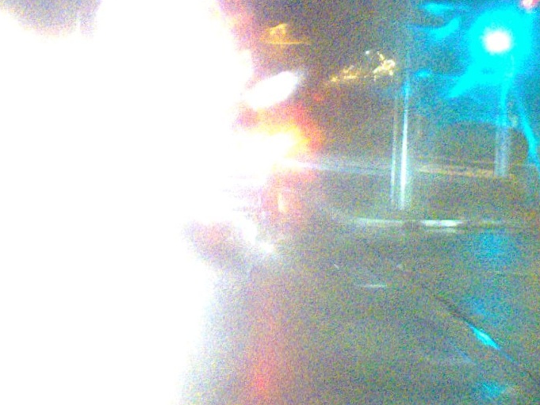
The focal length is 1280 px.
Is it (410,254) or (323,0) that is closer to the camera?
(410,254)

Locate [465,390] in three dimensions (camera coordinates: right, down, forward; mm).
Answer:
(1028, 937, 6906)

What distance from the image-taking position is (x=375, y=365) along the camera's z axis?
7426mm

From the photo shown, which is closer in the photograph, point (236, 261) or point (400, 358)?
point (400, 358)

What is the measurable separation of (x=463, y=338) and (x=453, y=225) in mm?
7826

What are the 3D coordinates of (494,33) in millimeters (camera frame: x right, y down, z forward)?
(4326, -3105, 24762)

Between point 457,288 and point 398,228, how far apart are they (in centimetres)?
542

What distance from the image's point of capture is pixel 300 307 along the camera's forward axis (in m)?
9.35

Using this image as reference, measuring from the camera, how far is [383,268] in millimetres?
11454

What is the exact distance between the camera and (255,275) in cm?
1190

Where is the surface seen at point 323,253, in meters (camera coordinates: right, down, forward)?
(0.51, 0.46, 12.38)

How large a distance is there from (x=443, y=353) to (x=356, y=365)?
0.68m

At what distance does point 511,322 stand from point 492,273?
2.42 meters

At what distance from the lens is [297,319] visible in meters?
8.81

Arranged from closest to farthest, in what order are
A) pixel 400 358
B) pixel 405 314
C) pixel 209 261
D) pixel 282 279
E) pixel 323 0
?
pixel 400 358 < pixel 405 314 < pixel 282 279 < pixel 209 261 < pixel 323 0

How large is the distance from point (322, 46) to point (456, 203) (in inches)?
1903

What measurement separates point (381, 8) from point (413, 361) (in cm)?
985

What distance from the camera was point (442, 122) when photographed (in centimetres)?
4816

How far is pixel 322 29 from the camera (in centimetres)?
6540

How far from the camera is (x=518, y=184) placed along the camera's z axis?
2359 cm

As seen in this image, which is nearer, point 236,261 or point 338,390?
point 338,390

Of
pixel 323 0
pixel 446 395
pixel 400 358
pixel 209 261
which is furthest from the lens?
pixel 323 0

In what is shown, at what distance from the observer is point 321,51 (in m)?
65.9
